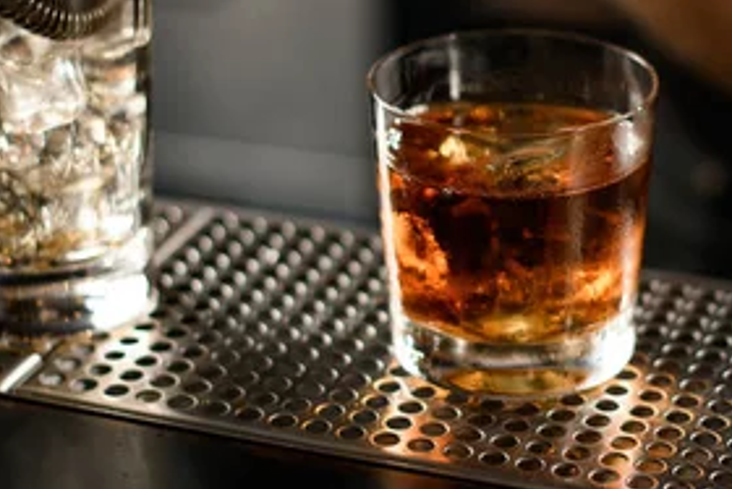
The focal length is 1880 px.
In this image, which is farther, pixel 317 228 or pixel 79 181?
pixel 317 228

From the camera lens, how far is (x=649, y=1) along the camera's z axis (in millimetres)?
1336

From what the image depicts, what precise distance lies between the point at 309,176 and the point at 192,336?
7.01ft

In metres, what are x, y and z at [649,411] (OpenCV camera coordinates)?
(0.11, 0.07, 0.73)

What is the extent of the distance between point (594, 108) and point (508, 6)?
6.23ft

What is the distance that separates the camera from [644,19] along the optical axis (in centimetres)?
136

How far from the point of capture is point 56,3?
0.74m

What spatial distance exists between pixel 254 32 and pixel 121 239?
207cm

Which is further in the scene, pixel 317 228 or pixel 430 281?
pixel 317 228

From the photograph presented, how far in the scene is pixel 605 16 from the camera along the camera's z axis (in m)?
2.59

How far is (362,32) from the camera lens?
2760 millimetres

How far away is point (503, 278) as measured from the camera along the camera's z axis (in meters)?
0.71

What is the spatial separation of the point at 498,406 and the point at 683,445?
3.0 inches

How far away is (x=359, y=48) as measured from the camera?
278 centimetres

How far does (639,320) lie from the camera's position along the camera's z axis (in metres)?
0.81

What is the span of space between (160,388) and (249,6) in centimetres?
210

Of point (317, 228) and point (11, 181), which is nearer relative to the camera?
point (11, 181)

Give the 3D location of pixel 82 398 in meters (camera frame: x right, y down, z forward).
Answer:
(-0.11, 0.06, 0.75)

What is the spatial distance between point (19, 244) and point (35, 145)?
0.04 metres

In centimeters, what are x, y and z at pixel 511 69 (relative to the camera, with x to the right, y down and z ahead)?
(6, -7, 79)

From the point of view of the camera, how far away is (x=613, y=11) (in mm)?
2559
